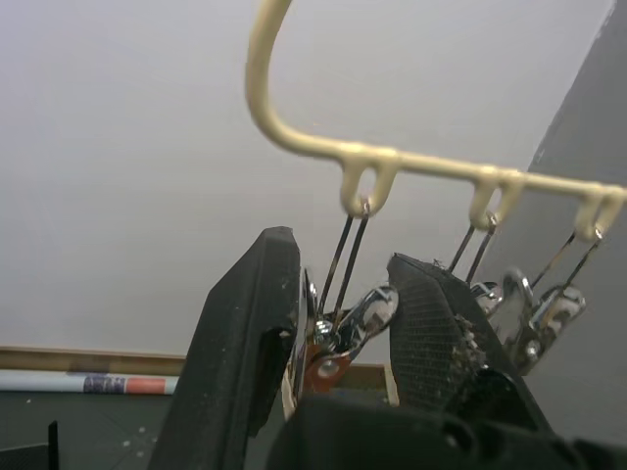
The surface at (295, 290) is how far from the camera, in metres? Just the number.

0.07

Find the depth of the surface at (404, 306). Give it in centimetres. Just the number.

9

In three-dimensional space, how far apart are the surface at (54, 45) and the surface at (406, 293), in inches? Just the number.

23

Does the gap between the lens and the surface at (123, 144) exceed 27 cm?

Yep

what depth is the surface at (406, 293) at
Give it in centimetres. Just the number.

9

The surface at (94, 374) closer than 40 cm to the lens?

Nope

